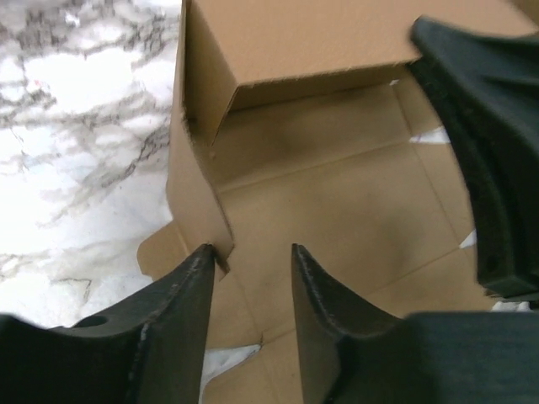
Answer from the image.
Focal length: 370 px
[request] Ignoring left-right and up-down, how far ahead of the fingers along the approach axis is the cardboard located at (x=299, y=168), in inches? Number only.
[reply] 3.7
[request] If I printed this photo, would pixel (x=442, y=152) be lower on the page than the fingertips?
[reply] no
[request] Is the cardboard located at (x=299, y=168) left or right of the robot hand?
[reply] right
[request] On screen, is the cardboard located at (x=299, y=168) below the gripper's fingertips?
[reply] no
